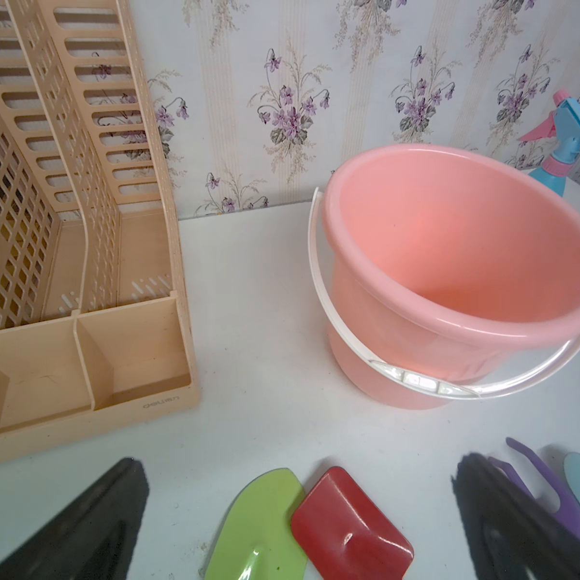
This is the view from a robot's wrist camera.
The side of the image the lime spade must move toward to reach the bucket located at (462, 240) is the right.
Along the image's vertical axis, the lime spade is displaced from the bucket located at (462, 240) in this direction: down.
